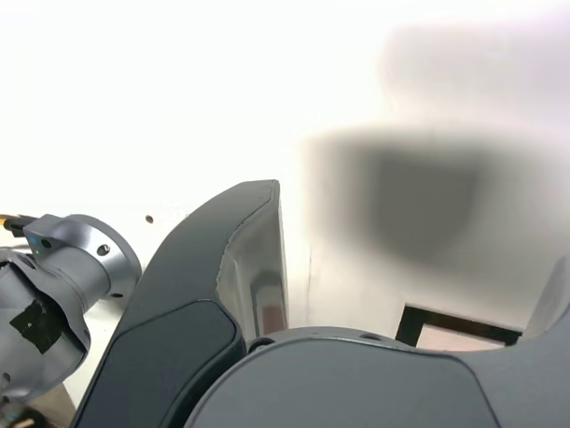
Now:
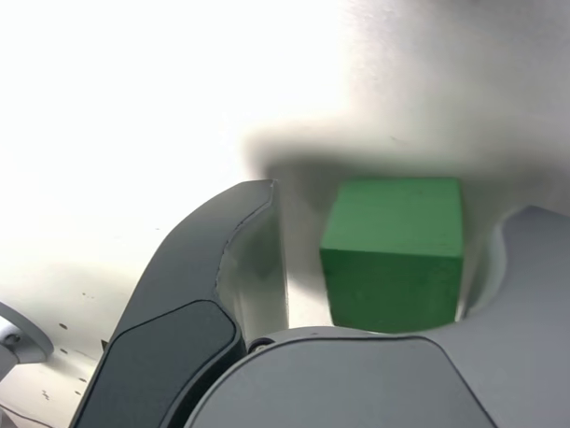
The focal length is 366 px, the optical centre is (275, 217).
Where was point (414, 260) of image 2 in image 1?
out of view
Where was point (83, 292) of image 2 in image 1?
[168, 135]
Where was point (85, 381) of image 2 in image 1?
hidden
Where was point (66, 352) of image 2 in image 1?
hidden
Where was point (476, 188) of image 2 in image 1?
out of view
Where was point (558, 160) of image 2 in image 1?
out of view
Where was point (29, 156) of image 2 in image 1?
out of view
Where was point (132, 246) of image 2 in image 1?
[212, 9]
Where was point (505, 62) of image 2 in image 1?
out of view
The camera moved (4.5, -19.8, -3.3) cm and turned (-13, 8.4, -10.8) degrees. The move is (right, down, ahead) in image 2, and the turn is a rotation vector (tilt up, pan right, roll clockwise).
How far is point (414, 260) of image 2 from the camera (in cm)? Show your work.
Match in image 1: out of view, so can't triangulate
Depth ≈ 9.9 cm
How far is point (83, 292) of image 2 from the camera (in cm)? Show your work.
Match in image 1: (168, 135)
Lens distortion: small
With the camera's turn undone = (168, 135) rotated by (13, -8.4, 10.8) degrees = (123, 6)
Parallax in y = 6 - 292 = -286 px
Pixels from centre = 6 - 217 = -211 px
Depth = (focal length · move down - pixels from centre · move ahead) / parallax = (366 · (-19.8) - (-211) · (-3.3)) / (-286) = (-7246.8 - 696.3) / (-286) = -7943.1 / (-286) = 27.8 cm
